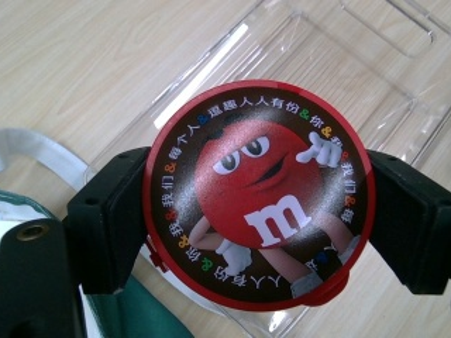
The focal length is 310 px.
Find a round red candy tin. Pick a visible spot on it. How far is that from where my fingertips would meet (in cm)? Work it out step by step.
Where the fingertips would meet: at (260, 189), depth ≈ 11.4 cm
Round red candy tin: at (260, 183), depth ≈ 8.3 cm
Forward = object depth - fingertip depth = 8.3 - 11.4 = -3.1 cm
Right of the fingertips ≈ -0.3 cm
Down from the fingertips ≈ -0.4 cm
Straight-line distance = √(forward² + right² + down²) = √((-3.1)² + (-0.3)² + (-0.4)²) = 3.1 cm
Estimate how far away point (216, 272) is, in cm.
8.1
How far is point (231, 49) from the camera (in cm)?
30.2
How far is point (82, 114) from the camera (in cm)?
28.1
